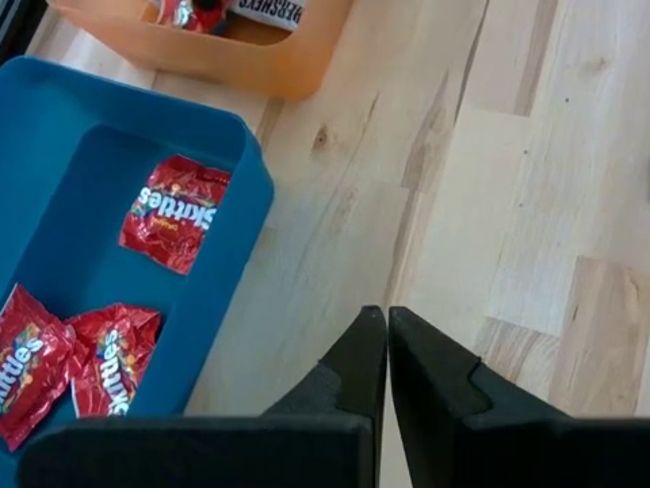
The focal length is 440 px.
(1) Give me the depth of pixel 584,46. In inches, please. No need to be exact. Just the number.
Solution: 11
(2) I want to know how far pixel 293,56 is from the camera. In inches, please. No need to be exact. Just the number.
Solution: 10
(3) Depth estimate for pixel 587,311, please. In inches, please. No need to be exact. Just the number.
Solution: 9
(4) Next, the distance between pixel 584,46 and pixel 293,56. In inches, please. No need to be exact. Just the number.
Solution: 7
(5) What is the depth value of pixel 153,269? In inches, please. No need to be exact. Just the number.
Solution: 12
